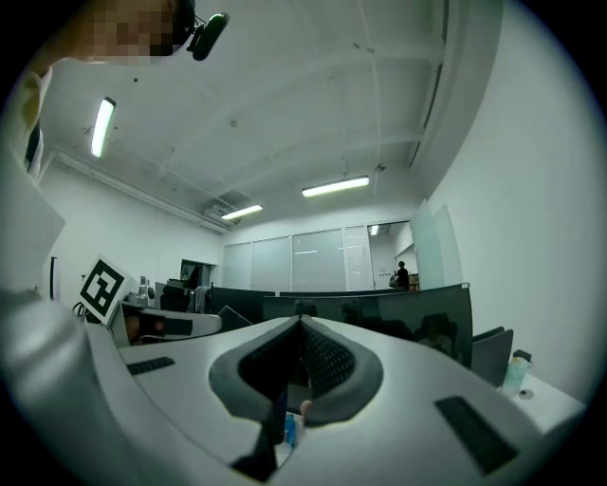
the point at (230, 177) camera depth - 2.9 m
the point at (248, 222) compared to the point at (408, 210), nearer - the point at (408, 210)
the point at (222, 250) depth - 4.0 m
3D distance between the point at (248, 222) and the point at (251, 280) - 1.6 m
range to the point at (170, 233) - 2.8 m
